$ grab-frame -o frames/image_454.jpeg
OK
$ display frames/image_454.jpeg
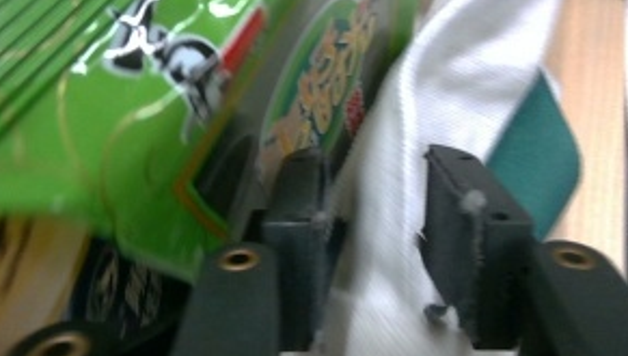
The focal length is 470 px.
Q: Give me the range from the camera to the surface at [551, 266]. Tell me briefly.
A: 0.067 m, roughly.
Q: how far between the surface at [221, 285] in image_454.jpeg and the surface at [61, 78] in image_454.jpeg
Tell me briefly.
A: Around 0.041 m.
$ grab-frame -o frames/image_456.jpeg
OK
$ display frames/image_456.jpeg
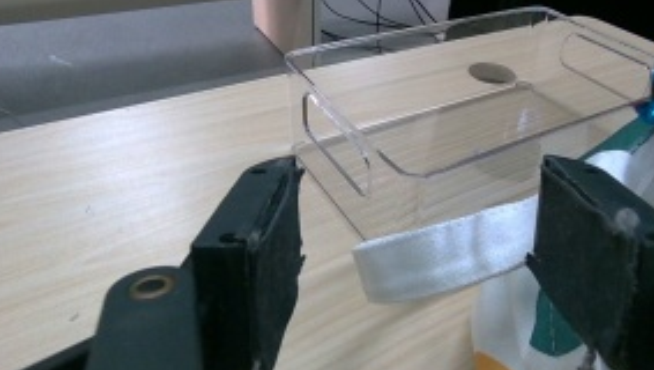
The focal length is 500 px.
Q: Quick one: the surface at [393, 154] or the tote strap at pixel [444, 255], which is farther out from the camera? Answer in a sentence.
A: The surface at [393, 154], it's more distant.
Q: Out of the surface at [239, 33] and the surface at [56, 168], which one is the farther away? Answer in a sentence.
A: The surface at [239, 33] is the more distant one.
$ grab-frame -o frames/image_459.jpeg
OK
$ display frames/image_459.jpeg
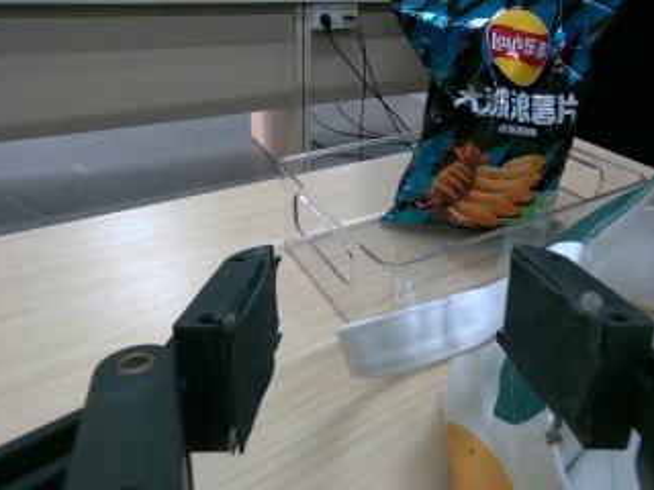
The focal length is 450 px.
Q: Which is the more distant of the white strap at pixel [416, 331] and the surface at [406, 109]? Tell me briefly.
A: Farther: the surface at [406, 109]
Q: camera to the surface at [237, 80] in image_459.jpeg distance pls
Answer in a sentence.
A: It's 1.522 m away.
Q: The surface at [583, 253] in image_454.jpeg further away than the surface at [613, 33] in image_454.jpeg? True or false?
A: False.
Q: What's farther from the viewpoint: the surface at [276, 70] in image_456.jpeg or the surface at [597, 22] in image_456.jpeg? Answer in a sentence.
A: That would be the surface at [276, 70] in image_456.jpeg.
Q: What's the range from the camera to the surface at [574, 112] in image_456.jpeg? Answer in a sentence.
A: I'd say 0.440 m.
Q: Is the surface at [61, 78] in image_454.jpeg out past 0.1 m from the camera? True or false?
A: False.
